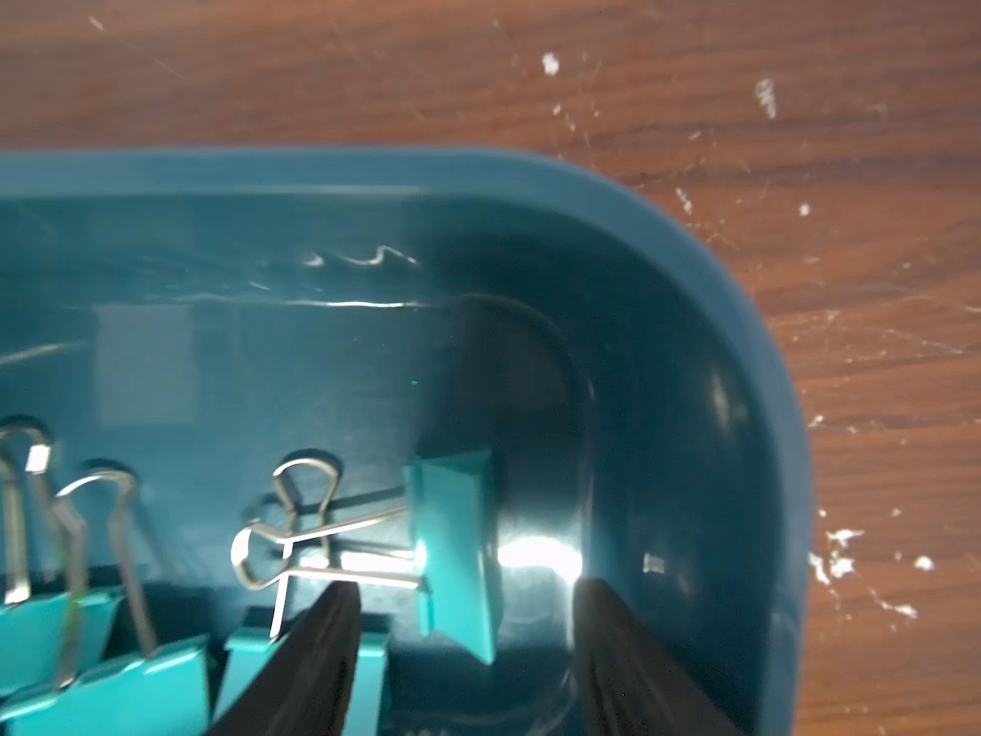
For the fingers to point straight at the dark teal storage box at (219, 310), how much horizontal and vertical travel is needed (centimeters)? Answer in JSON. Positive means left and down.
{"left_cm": 7.3, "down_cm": -4.6}
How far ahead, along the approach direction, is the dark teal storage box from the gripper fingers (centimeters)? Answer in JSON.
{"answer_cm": 5.9}
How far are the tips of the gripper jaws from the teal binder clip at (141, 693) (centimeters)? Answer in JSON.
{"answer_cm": 10.8}
